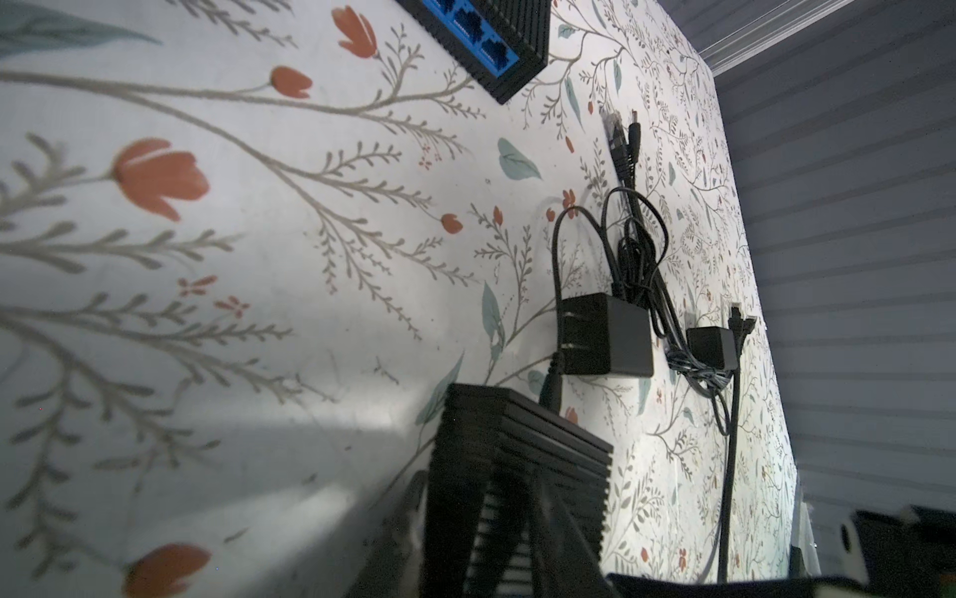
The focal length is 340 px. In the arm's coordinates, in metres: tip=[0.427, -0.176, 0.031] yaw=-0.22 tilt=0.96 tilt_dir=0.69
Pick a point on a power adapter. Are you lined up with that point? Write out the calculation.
Power adapter: at (605, 345)
Where the gripper would land if lowered straight down: (475, 493)
Error right in the image ≈ 0.073 m
Error up in the image ≈ 0.043 m
Image right, in the arm's axes = (cos(yaw), sin(yaw)) = (cos(-0.22), sin(-0.22)) = (0.976, -0.218)
Image up, in the arm's axes = (-sin(yaw), cos(yaw)) = (0.218, 0.976)
Move = error right · image right + error up · image up = 0.073 · (0.976, -0.218) + 0.043 · (0.218, 0.976) = (0.081, 0.026) m
New position = tip + move = (0.427, -0.176) + (0.081, 0.026) = (0.508, -0.150) m
Length of the move = √(0.081² + 0.026²) = 0.085 m
Lined up (within 0.02 m)? 0.085 ≥ 0.02, so no
